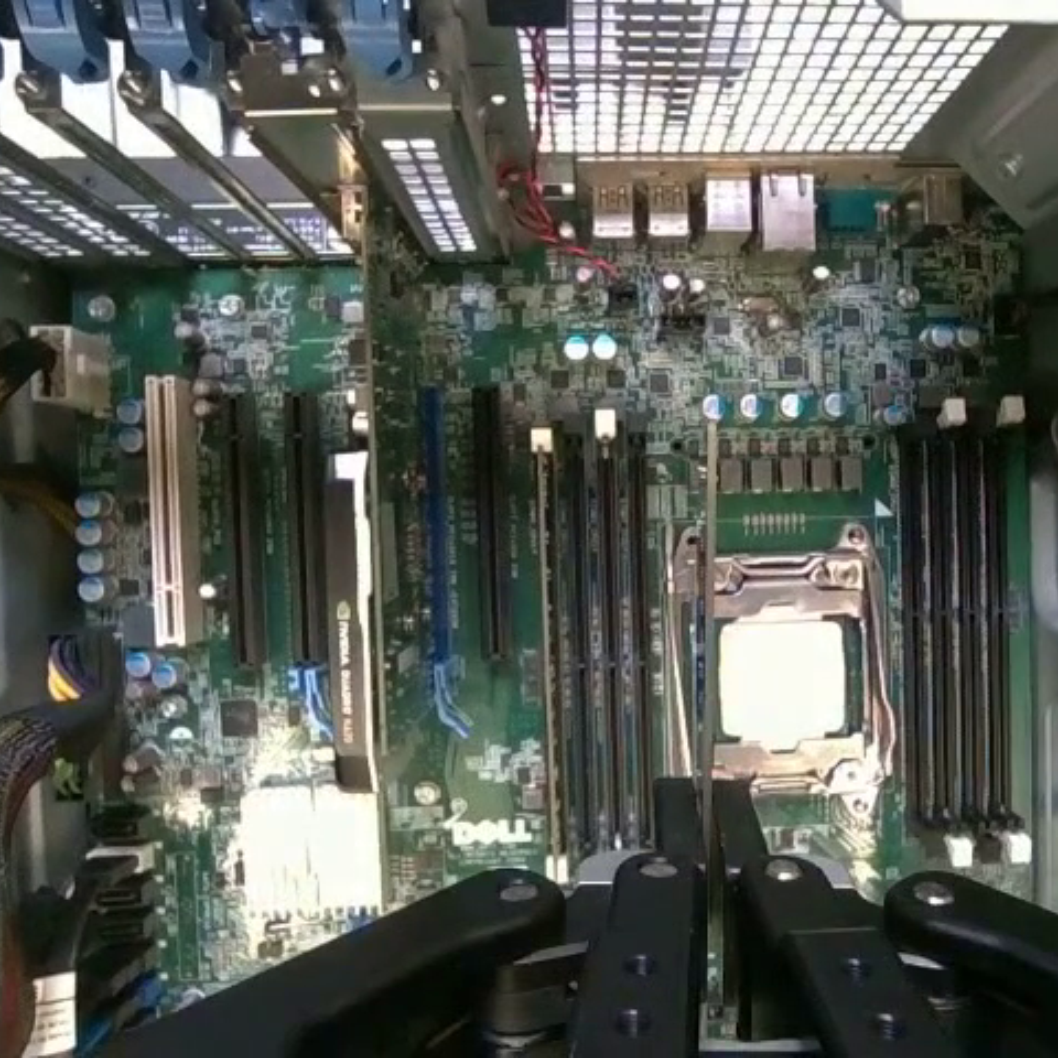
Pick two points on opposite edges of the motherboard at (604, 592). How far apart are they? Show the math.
Real size ≈ 31.8 cm
Endpoints: (87, 611), (1025, 578)
Size in pixels = √((1025 - 87)² + (611 - 578)²) = 939 px
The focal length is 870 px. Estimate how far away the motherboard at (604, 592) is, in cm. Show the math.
Depth = focal length · real size / size in pixels = 870 · 31.8 / 939 = 29.5 cm
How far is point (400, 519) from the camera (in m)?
0.241
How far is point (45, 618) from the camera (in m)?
0.273
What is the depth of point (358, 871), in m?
0.287
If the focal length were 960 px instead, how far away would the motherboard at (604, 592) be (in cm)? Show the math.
Depth = focal length · real size / size in pixels = 960 · 31.8 / 939 = 32.5 cm
